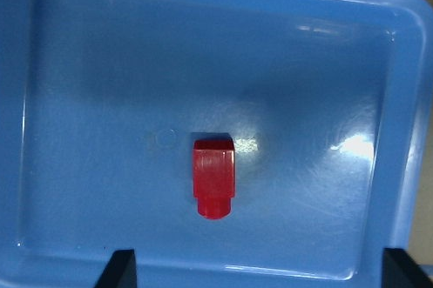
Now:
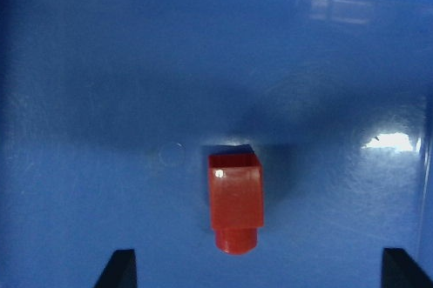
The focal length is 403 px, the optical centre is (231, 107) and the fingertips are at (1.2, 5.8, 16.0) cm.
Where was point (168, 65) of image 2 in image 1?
[167, 67]
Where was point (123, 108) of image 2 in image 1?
[129, 100]
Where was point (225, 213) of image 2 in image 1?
[204, 185]
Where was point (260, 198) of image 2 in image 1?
[233, 174]
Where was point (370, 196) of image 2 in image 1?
[327, 180]
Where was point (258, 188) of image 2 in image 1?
[231, 166]
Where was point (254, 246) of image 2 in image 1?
[228, 213]
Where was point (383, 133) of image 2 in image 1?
[339, 129]
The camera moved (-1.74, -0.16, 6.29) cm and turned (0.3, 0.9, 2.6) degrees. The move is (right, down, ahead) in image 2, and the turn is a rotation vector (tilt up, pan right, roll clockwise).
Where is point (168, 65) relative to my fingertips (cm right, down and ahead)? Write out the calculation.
In image 1: (167, 67)
Lens distortion: small
Corrected for the turn = (167, 67) rotated by (-0.3, -0.9, -2.6) degrees = (159, 72)
Parallax in x = 159 − 168 = -9 px, too small to triangulate
Depth by eye ≈ 25.1 cm
Right of the camera = (x − centre x) × depth / focal length = (168 − 231) × 25.1 / 403 = -3.9 cm
Down from the camera = (y − centre y) × depth / focal length = (65 − 107) × 25.1 / 403 = -2.6 cm
From the fingertips = (right, down, depth) − fingertips = (-3.9, -2.6, 25.1) − (1.2, 5.8, 16.0) = (-5.1, -8.4, 9.1) cm
Would closing now pinch that exact spot? no
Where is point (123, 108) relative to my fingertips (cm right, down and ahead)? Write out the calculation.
In image 1: (129, 100)
Lens distortion: small
Corrected for the turn = (129, 100) rotated by (-0.3, -0.9, -2.6) degrees = (122, 107)
Parallax in x = 122 − 123 = -1 px, too small to triangulate
Depth by eye ≈ 25.2 cm
Right of the camera = (x − centre x) × depth / focal length = (123 − 231) × 25.2 / 403 = -6.8 cm
Down from the camera = (y − centre y) × depth / focal length = (108 − 107) × 25.2 / 403 = 0.1 cm
From the fingertips = (right, down, depth) − fingertips = (-6.8, 0.1, 25.2) − (1.2, 5.8, 16.0) = (-8.0, -5.7, 9.2) cm
Would closing now pinch that exact spot? no
